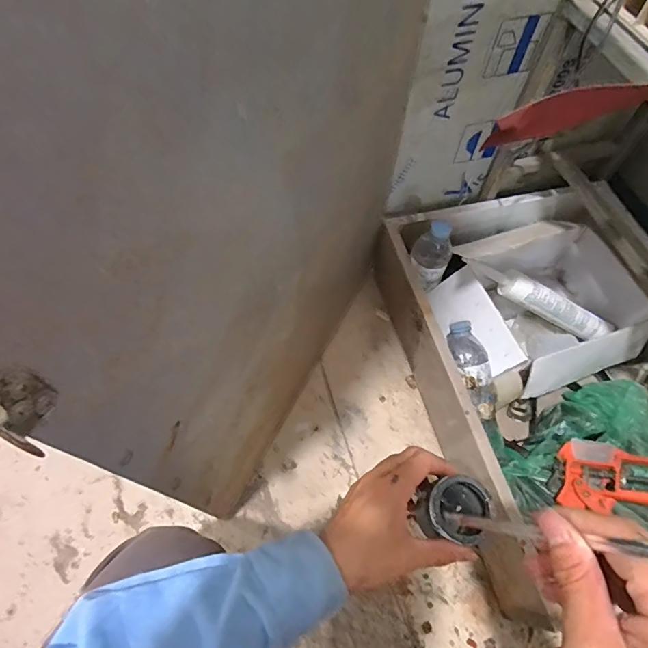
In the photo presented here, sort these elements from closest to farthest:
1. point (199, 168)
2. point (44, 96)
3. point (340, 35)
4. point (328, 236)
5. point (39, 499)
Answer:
point (44, 96), point (199, 168), point (340, 35), point (328, 236), point (39, 499)

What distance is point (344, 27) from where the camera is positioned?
30.4 centimetres

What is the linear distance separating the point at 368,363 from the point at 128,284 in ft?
2.066

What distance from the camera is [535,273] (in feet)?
2.937

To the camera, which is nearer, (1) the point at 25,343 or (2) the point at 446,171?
(1) the point at 25,343

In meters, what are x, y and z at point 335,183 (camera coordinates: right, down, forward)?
(0.012, -0.146, 0.453)

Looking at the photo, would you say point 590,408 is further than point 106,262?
Yes

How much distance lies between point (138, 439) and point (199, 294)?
4.22 inches

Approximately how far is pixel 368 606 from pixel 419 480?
366 mm

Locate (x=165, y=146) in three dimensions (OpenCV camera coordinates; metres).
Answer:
(-0.071, -0.080, 0.197)

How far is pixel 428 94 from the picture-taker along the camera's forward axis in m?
0.603

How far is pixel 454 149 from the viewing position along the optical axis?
28.09 inches

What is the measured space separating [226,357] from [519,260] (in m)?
0.621

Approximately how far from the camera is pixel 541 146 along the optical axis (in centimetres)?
76.5

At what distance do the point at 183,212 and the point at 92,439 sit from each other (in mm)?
139

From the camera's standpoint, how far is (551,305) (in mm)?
752

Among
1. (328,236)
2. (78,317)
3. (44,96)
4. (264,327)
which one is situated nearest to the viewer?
(44,96)

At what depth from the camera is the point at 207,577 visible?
337 millimetres

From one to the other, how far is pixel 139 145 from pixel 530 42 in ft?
2.022

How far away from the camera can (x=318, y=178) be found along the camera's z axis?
399 mm

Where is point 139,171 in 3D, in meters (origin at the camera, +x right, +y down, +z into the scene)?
(-0.079, -0.065, 0.187)

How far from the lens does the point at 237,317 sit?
0.366 meters

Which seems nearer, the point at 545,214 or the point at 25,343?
the point at 25,343
